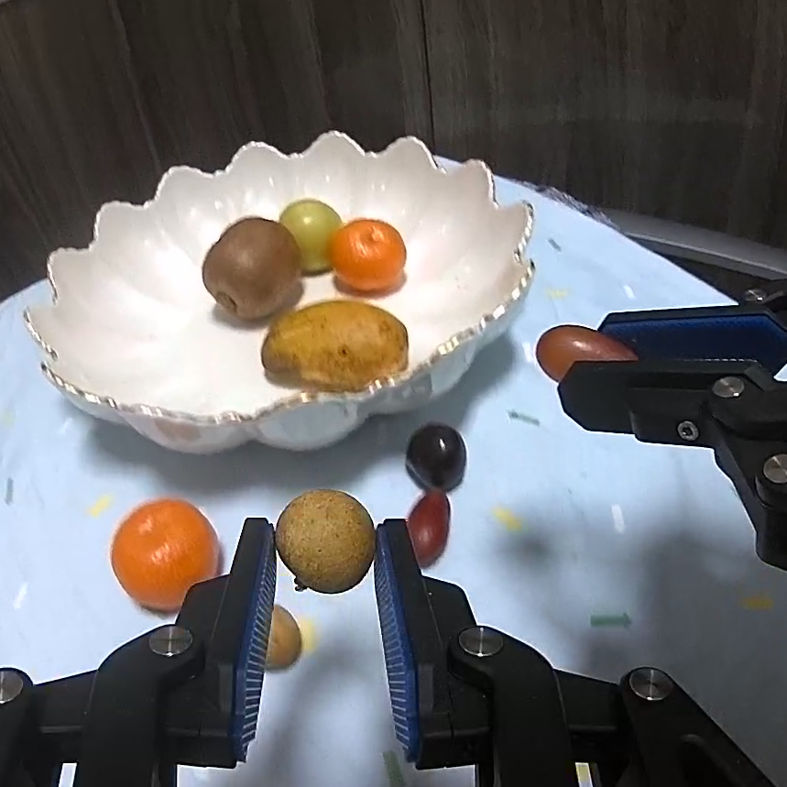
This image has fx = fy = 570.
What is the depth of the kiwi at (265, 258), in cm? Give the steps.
Actual size ≈ 6.0 cm
Endpoints: (219, 305), (290, 234)
Size in the image = √((290 - 219)² + (305 - 234)²) = 100 px
Depth = focal length × actual size / size in the image = 570 × 6.0 / 100 = 34.2 cm
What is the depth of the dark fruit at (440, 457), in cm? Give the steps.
Actual size ≈ 2.6 cm
Endpoints: (406, 457), (465, 457)
Size in the image = 465 - 406 = 59 px
Depth = focal length × actual size / size in the image = 570 × 2.6 / 59 = 25.1 cm
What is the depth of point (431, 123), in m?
0.522
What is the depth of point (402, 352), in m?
0.277
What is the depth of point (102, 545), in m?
0.245
